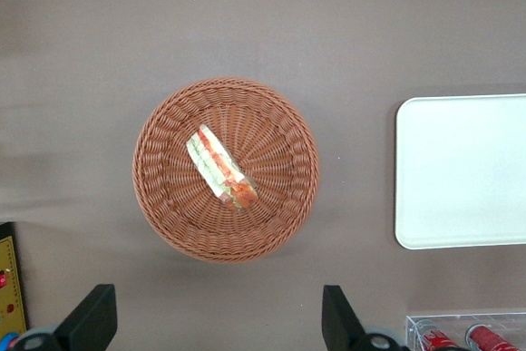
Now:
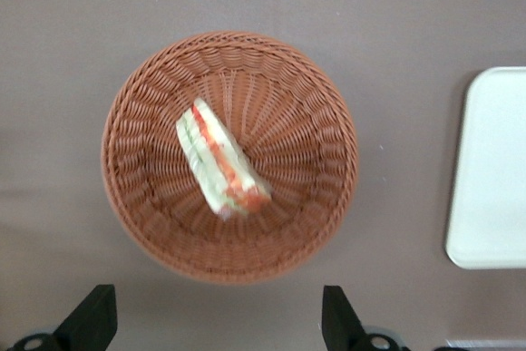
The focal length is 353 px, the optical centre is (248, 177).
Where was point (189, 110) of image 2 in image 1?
[195, 133]
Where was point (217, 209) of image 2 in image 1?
[218, 195]
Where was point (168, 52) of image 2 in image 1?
[181, 92]
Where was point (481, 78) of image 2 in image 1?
[405, 106]
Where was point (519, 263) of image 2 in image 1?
[453, 245]
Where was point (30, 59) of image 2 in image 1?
[80, 101]
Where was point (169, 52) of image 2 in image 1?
[182, 92]
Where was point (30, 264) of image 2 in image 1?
[69, 258]
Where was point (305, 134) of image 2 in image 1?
[281, 149]
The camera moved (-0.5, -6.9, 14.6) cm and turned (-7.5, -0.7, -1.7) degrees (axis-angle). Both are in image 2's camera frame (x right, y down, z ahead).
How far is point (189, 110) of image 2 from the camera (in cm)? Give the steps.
In image 1: (195, 133)
Lens distortion: small
With the camera's turn undone = (195, 133) rotated by (7.5, 0.7, 1.7) degrees = (200, 84)
Parallax in y = 84 - 110 = -26 px
Pixels from centre = 84 - 177 = -93 px
Depth = (focal length * move down - pixels from centre * move ahead) / parallax = (353 * (-6.9) - (-93) * 14.6) / (-26) = (-2435.7 - (-1357.8)) / (-26) = -1077.9 / (-26) = 41.5 cm
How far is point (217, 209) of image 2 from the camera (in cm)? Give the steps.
In image 1: (218, 195)
Lens distortion: small
With the camera's turn undone = (218, 195) rotated by (7.5, 0.7, 1.7) degrees = (222, 148)
Parallax in y = 148 - 209 = -61 px
Pixels from centre = 148 - 177 = -29 px
Depth = (focal length * move down - pixels from centre * move ahead) / parallax = (353 * (-6.9) - (-29) * 14.6) / (-61) = (-2435.7 - (-423.4)) / (-61) = -2012.3 / (-61) = 33.0 cm
